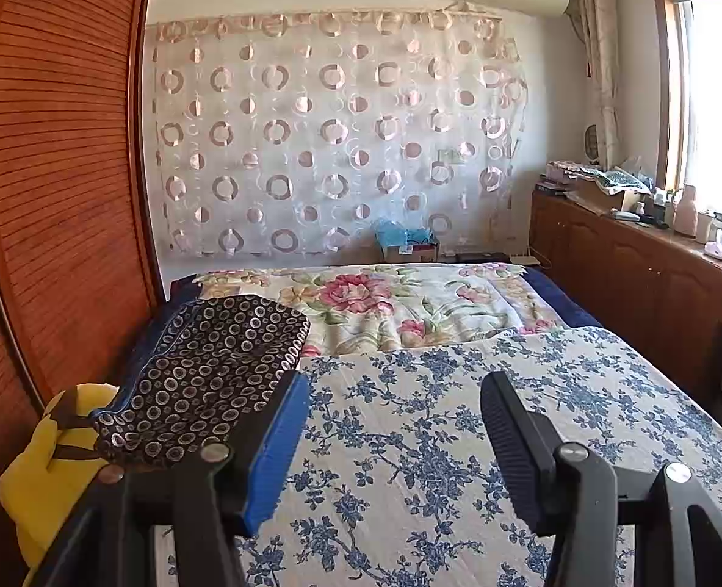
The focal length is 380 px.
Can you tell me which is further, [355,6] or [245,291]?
[355,6]

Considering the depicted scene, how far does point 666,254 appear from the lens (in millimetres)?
1175

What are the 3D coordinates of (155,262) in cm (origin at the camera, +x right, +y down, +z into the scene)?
(-78.3, -11.0, 126.7)

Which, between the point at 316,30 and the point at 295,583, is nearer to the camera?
the point at 295,583

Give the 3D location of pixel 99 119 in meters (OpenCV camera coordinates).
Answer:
(-0.784, -0.492, 0.815)

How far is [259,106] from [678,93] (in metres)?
2.357

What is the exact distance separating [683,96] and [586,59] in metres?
0.826

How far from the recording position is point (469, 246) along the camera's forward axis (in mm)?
2296

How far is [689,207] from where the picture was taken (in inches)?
46.82

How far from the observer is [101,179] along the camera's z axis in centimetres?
87.9

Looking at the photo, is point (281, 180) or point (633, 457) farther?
point (281, 180)

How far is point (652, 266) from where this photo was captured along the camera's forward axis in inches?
49.50

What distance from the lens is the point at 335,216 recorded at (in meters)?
2.179

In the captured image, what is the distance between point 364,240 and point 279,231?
518 millimetres

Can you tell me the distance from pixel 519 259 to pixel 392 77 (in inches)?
55.10

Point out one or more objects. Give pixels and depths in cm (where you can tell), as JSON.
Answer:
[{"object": "wooden slatted wardrobe", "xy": [34, 195]}, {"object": "blue-flowered white cloth", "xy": [437, 464], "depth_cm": 34.9}, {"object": "pink-flowered quilt", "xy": [388, 305], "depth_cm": 126.8}]

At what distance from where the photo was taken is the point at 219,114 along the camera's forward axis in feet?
6.076

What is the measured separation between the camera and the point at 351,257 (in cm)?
228.3
